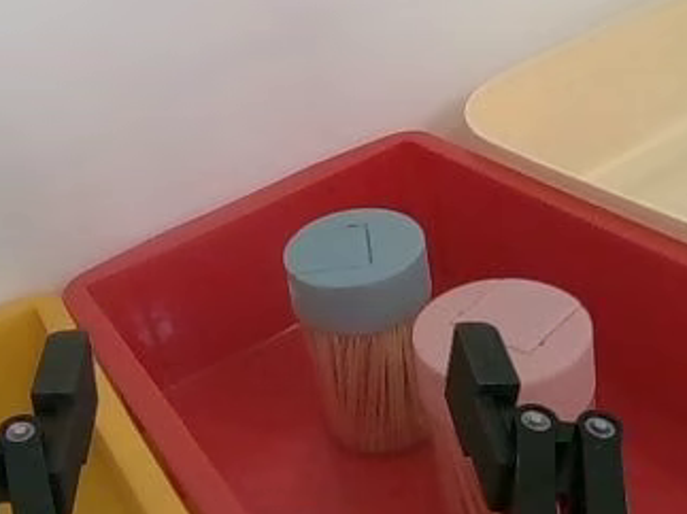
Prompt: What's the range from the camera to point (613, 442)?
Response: Roughly 151 millimetres.

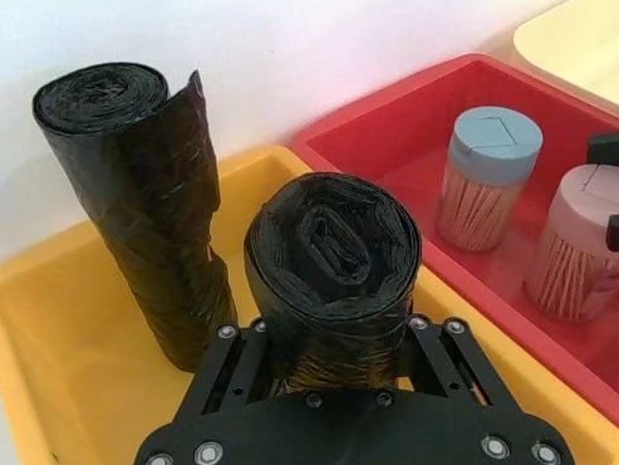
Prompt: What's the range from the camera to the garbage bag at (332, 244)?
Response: Roughly 132 millimetres.

